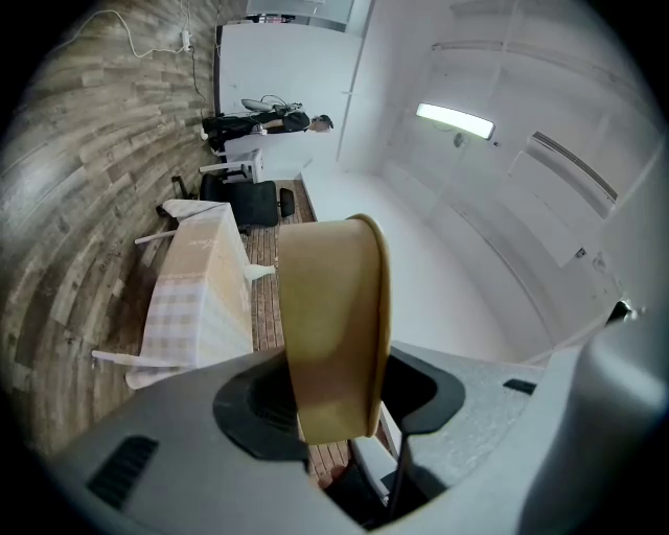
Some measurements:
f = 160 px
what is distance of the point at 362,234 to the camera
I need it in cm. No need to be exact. Roughly 9 cm
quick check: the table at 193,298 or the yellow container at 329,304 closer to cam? The yellow container
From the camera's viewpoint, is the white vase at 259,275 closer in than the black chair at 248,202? Yes
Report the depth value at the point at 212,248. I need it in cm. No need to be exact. Roughly 55 cm
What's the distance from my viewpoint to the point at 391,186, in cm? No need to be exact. Roughly 295 cm
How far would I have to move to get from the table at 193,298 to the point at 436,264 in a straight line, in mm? Roughly 2094 mm
